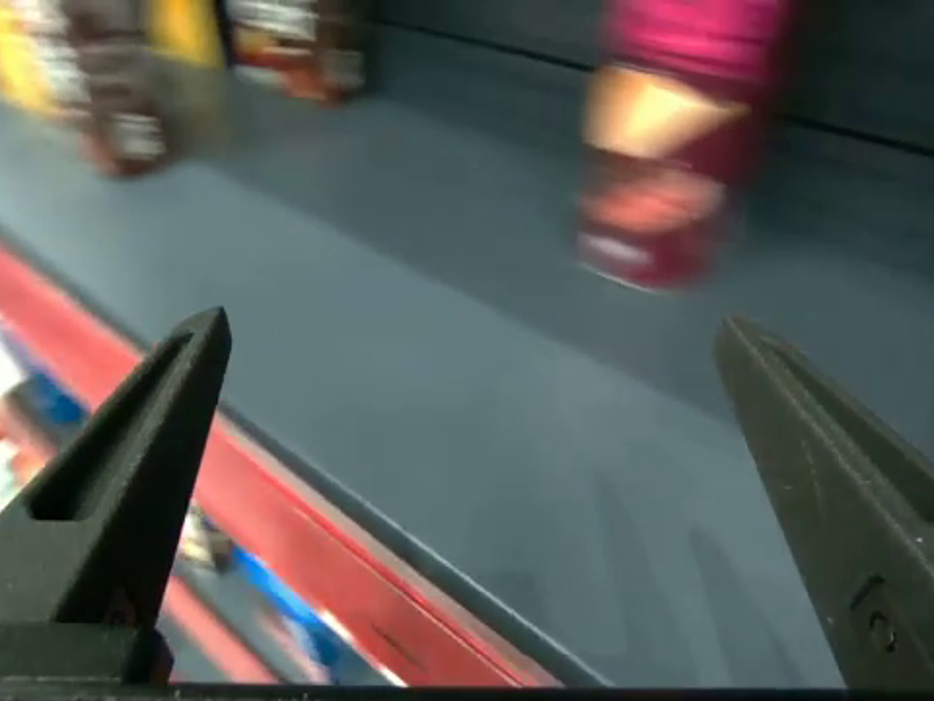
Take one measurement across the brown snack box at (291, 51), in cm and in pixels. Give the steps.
Physical span ≈ 10.3 cm
Endpoints: (234, 51), (362, 51)
Apparent span = 362 - 234 = 128 px
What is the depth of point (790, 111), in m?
0.35
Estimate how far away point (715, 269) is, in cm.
34.5
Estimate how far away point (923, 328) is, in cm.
31.3
